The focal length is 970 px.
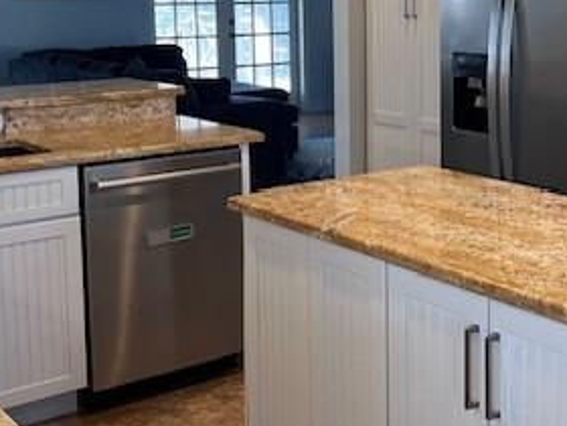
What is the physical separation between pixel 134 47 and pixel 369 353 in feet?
23.7

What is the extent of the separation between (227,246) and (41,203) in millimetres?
700

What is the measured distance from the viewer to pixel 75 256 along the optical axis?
3316 millimetres

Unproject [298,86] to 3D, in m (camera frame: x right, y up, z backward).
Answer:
(0.16, 1.34, -10.30)

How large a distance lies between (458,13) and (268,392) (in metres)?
1.84

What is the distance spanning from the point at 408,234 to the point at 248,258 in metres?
0.54

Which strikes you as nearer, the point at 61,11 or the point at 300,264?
the point at 300,264

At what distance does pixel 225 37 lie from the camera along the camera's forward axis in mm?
9862

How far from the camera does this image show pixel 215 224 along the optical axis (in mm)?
3546

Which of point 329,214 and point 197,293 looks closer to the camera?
point 329,214

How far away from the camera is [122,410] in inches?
137

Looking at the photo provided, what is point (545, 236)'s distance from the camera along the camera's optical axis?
6.82 feet

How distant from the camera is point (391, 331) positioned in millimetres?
2073

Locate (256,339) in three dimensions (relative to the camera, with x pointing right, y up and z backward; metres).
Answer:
(-0.07, -0.32, -2.54)

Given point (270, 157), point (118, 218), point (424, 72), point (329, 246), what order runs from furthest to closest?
point (270, 157) → point (424, 72) → point (118, 218) → point (329, 246)

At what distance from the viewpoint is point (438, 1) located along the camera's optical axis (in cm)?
398

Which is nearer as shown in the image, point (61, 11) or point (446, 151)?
point (446, 151)

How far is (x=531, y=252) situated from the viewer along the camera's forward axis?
1.95 m

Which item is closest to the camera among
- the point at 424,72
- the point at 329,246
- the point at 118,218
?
the point at 329,246

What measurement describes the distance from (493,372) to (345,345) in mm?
469

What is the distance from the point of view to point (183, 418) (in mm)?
3392

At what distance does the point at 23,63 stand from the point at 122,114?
15.7ft

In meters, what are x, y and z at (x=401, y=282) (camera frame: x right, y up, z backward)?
(0.24, -0.14, -2.02)
